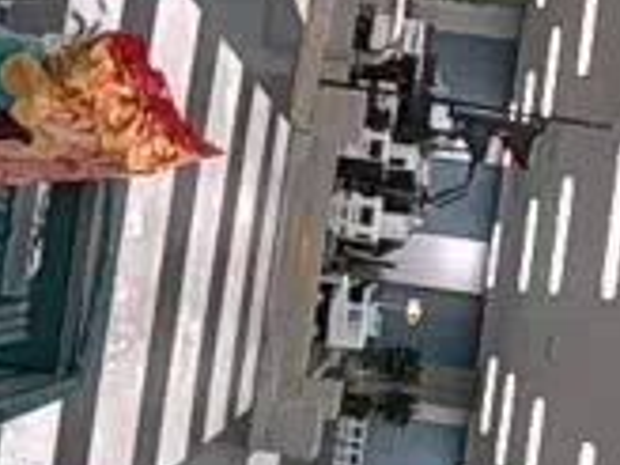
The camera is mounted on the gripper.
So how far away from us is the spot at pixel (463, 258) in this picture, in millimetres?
15800 mm

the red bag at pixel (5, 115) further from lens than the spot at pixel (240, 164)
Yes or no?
no

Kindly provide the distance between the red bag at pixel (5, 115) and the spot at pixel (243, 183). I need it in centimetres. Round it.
478 cm

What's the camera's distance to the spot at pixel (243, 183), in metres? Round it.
5.13 m

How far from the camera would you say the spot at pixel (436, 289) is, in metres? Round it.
15.89 m

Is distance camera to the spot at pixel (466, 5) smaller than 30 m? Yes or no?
yes

